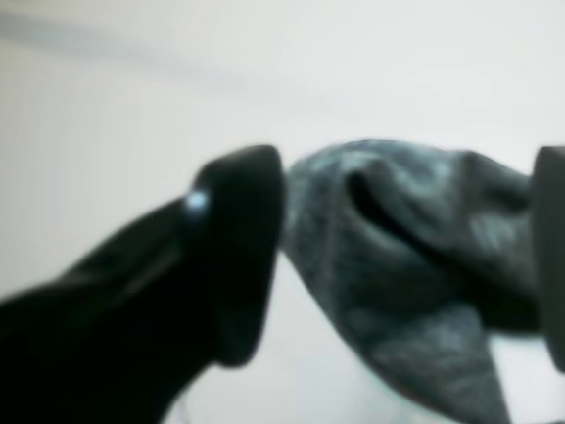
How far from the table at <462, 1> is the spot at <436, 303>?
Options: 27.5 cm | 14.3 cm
14.3 cm
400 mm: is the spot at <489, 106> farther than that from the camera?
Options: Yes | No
No
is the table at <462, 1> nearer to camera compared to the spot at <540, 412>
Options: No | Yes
No
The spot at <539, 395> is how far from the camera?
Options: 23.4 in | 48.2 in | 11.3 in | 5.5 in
5.5 in
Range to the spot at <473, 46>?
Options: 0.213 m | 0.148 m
0.213 m
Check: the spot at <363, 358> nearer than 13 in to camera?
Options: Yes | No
Yes
